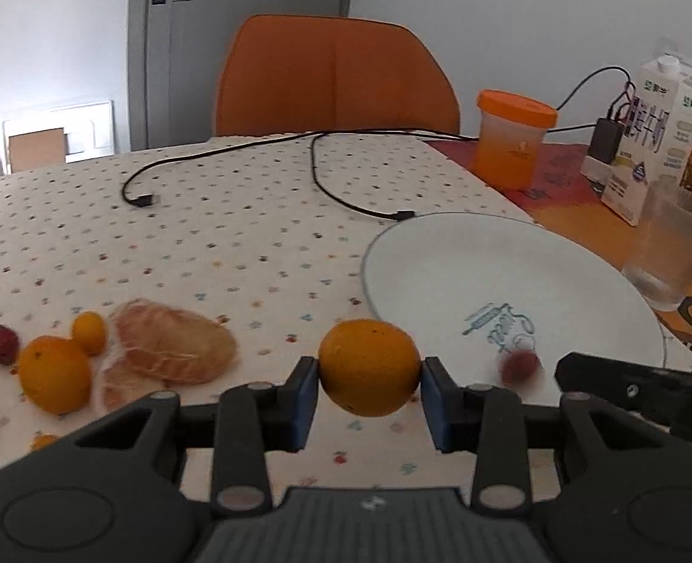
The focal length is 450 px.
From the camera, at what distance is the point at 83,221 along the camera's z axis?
0.348m

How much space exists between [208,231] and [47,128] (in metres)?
1.490

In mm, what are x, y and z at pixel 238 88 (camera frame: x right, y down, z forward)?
(-177, -307, 654)

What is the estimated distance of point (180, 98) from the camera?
1.527 metres

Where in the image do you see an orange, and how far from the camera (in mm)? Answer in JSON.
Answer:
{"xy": [369, 366], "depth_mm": 133}

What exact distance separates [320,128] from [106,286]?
1.943ft

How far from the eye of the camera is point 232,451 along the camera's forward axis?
74mm

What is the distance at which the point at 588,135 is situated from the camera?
2.737ft

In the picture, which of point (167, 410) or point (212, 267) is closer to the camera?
point (167, 410)

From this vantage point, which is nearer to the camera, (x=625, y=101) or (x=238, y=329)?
(x=238, y=329)

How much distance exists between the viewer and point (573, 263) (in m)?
0.317

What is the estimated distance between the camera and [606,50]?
2.400ft

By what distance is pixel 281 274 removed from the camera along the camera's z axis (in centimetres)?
31.9

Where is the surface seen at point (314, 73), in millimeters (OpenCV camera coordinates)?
(-62, -375, 746)

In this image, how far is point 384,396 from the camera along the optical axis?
0.441 ft

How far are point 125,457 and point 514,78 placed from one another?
3.823 feet

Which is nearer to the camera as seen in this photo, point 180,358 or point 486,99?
point 180,358

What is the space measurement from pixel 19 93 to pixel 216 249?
1.563 m
